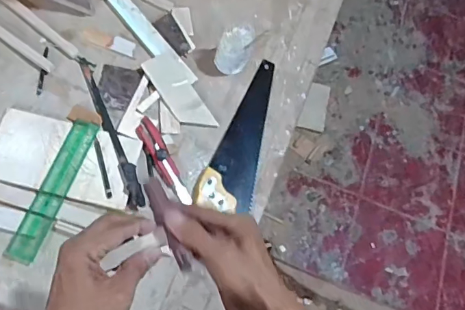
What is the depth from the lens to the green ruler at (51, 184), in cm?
73.2
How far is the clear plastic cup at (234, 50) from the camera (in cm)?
84.3
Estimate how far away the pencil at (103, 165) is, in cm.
75.1
